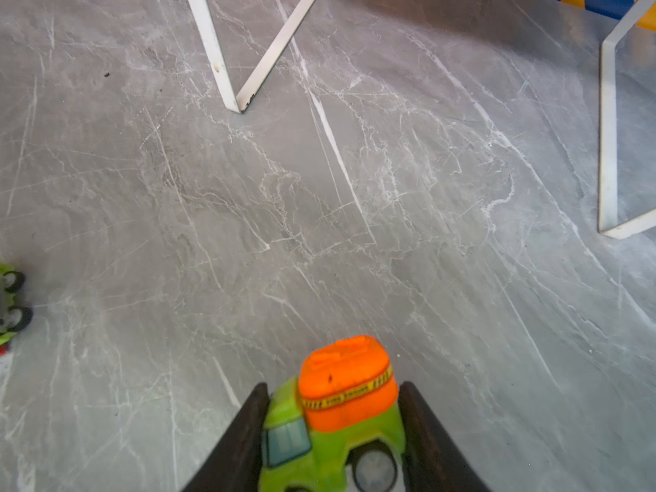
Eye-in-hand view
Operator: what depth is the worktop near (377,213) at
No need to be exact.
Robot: 189 millimetres.
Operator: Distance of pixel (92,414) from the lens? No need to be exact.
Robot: 147 millimetres.
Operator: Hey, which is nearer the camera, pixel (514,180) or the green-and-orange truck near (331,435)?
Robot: The green-and-orange truck near (331,435).
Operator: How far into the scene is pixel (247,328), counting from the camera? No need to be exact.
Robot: 162 millimetres.
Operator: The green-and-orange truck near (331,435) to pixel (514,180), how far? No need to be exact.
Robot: 207 millimetres.
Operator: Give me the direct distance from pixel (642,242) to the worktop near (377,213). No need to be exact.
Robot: 185 millimetres.
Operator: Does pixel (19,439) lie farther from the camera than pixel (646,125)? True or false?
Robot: False.
